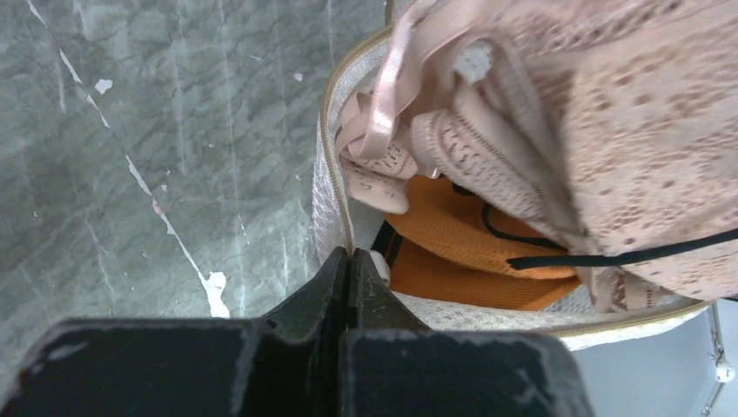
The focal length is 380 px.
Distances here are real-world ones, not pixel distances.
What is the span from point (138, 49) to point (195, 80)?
31mm

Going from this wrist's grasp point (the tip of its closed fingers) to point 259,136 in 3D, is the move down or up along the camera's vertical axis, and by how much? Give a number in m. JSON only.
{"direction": "up", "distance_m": 0.065}

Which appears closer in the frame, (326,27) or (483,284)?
(483,284)

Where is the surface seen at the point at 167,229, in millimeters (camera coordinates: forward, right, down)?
(216, -116, 11)

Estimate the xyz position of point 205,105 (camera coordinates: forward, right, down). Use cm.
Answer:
(22.4, -9.7, -6.3)

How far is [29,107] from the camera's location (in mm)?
183

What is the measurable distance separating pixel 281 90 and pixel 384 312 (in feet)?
0.67

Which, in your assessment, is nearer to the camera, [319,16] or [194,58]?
[194,58]

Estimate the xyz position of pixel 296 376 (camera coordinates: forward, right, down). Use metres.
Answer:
(0.048, -0.009, 0.021)

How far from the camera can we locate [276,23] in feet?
0.80

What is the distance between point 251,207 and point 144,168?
0.06 meters

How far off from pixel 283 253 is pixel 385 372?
230mm

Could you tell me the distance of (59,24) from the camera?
18.8cm

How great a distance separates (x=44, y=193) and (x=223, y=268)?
0.319 feet

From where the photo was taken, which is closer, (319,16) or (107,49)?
(107,49)

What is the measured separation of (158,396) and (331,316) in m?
0.05

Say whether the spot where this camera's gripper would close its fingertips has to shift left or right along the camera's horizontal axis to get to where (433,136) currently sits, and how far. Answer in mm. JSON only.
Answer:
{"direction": "right", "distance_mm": 27}

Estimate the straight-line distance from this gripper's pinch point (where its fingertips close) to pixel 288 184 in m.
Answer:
0.12

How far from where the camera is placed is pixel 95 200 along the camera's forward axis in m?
0.20

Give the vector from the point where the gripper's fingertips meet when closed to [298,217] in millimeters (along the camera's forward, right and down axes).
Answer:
(109, -41, -13)

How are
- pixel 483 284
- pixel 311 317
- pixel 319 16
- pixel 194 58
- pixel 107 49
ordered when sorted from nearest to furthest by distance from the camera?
pixel 311 317 < pixel 483 284 < pixel 107 49 < pixel 194 58 < pixel 319 16

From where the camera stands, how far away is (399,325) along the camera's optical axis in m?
0.08

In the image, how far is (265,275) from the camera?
0.812 ft

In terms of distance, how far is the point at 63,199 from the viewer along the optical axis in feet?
0.62

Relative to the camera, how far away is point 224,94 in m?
0.23

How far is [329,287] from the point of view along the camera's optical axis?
99mm

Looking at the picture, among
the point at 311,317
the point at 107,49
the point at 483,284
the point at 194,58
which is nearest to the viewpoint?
the point at 311,317
